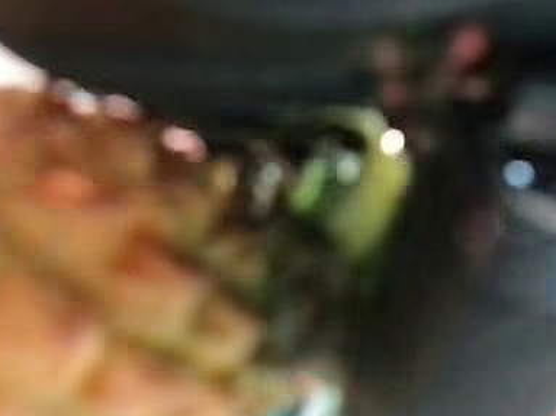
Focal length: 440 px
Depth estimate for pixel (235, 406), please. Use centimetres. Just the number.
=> 8
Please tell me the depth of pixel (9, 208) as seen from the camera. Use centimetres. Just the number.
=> 7
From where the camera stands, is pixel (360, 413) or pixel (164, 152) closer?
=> pixel (360, 413)
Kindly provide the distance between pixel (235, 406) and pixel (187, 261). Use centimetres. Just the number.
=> 3
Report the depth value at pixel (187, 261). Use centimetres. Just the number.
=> 8
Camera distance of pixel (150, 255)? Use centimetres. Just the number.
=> 7
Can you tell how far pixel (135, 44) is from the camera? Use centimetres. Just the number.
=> 6
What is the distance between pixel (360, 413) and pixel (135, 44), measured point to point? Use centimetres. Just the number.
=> 6
